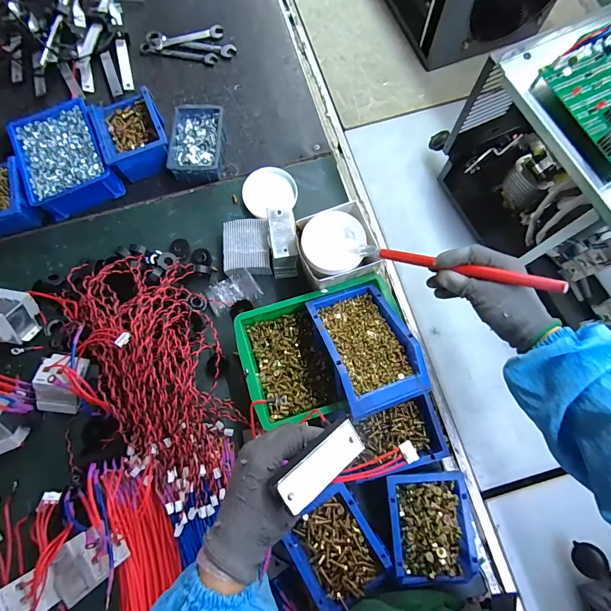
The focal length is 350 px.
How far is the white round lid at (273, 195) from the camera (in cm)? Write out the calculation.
Opposite edges: (241, 192), (298, 192)
Actual span ≈ 10.5 cm
Apparent span = 298 - 241 = 57 px
Distance from the camera = focal length × actual span / apparent span = 350 × 10.5 / 57 = 64.5 cm
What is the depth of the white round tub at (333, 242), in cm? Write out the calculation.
Opposite edges: (300, 242), (367, 242)
Actual span ≈ 10.2 cm
Apparent span = 367 - 300 = 67 px
Distance from the camera = focal length × actual span / apparent span = 350 × 10.2 / 67 = 53.3 cm
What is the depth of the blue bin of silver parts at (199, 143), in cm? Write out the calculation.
Opposite edges: (195, 105), (195, 183)
Actual span ≈ 15.3 cm
Apparent span = 183 - 105 = 78 px
Distance from the camera = focal length × actual span / apparent span = 350 × 15.3 / 78 = 68.7 cm
